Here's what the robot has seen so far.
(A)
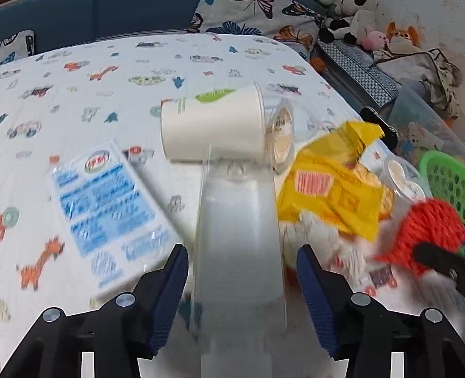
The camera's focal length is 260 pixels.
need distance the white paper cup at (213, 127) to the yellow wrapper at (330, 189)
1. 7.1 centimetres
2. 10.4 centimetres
2
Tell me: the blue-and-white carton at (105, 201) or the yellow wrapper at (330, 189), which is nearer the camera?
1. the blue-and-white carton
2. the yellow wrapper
1
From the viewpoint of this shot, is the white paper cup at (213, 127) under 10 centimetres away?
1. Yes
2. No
2
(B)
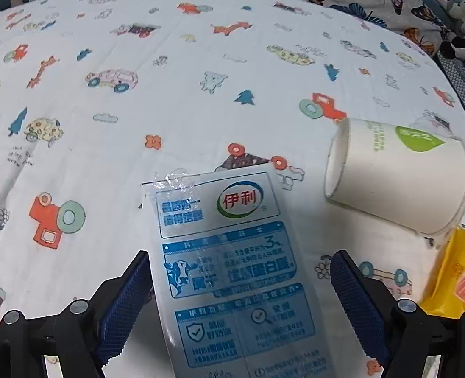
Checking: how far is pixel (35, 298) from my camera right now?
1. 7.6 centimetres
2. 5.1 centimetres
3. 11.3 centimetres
3
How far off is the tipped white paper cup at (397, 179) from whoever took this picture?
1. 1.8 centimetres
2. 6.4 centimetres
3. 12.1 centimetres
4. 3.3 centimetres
3
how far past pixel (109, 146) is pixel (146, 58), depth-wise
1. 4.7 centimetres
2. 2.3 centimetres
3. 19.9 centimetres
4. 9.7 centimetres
1
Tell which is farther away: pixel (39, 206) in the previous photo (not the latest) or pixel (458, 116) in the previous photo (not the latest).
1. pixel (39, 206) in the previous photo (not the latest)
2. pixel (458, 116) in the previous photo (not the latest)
2
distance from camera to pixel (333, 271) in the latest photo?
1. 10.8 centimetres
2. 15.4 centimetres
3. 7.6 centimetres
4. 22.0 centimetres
1
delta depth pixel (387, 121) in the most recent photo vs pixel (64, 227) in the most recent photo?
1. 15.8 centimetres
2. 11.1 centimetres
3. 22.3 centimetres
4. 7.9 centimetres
4
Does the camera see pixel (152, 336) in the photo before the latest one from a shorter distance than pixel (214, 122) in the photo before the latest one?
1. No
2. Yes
2
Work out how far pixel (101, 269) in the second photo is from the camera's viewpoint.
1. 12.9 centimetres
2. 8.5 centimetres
1
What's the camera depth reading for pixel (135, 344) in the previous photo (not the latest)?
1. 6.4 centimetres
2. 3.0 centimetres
1
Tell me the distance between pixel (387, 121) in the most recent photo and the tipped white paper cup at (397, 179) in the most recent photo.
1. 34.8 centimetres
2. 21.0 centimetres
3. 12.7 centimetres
3
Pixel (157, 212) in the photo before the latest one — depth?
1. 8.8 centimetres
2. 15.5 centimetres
2
